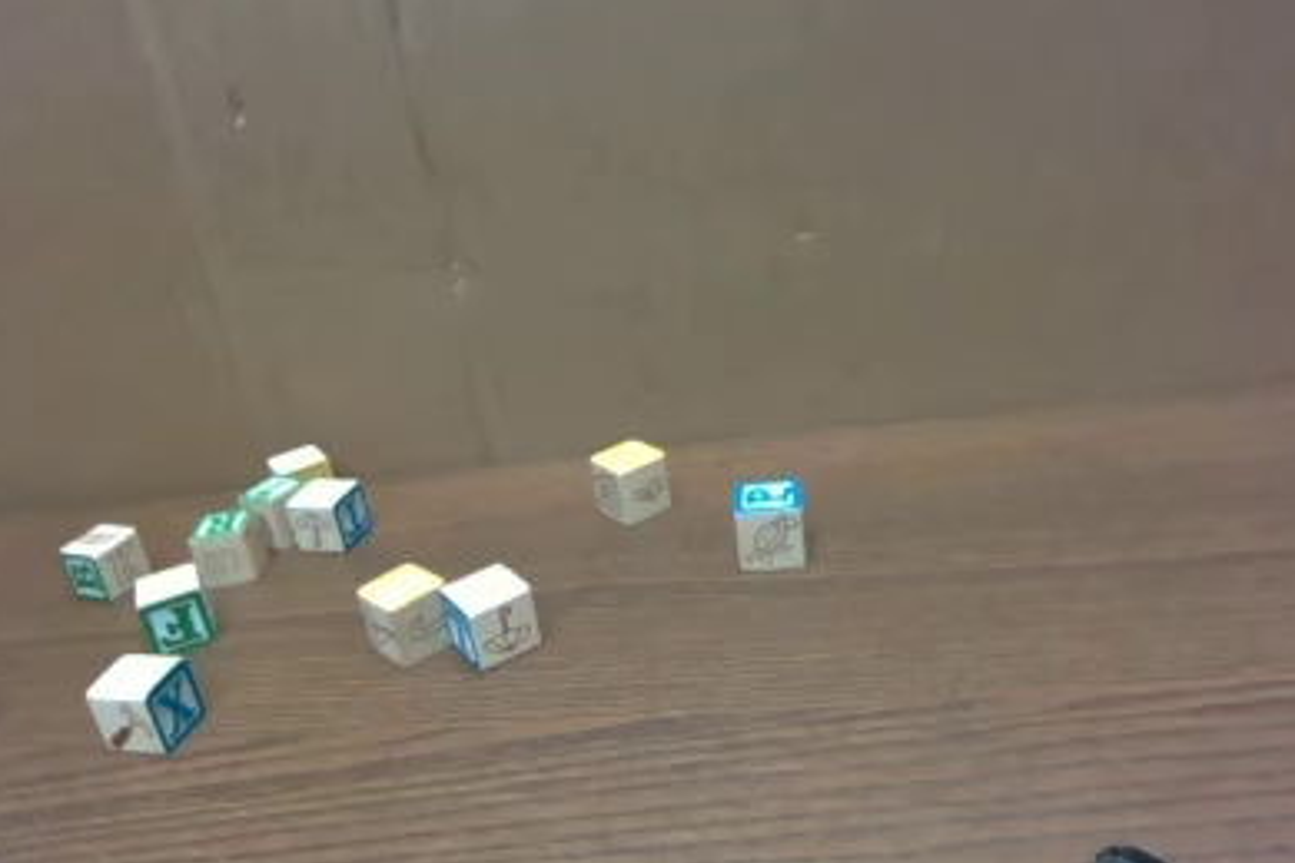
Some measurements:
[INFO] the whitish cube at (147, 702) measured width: 4.7 centimetres.
